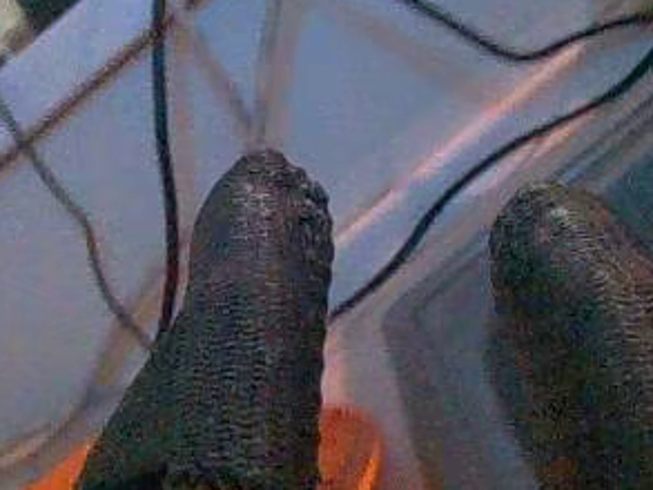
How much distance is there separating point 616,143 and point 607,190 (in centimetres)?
3.0

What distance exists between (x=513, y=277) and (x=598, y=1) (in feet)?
1.505

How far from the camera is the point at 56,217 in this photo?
517 millimetres

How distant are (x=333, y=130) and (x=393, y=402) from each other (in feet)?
0.604

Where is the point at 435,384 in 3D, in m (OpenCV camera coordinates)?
(0.045, 0.057, 0.378)

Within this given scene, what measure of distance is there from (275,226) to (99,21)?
433mm

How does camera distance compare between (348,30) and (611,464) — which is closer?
(611,464)

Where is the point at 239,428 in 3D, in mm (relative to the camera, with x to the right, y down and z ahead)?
(-6, 13, 64)

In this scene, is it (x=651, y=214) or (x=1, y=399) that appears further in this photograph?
(x=1, y=399)

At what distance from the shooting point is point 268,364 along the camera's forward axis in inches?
2.77

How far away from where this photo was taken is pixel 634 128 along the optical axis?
17.62 inches

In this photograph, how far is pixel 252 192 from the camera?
0.094 metres

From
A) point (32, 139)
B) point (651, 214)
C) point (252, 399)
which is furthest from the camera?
point (32, 139)

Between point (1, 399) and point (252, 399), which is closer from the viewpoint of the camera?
point (252, 399)

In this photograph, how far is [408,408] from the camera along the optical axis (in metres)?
0.374

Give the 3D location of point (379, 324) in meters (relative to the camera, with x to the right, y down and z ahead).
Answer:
(0.028, 0.041, 0.471)

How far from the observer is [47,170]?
51.2 centimetres

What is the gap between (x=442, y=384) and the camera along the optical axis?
37.3cm

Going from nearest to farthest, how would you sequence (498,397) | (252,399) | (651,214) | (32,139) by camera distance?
(252,399), (498,397), (651,214), (32,139)

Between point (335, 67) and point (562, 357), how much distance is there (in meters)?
0.443

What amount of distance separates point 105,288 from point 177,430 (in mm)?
475

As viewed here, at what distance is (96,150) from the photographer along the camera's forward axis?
0.508 meters

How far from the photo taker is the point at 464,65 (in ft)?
1.677
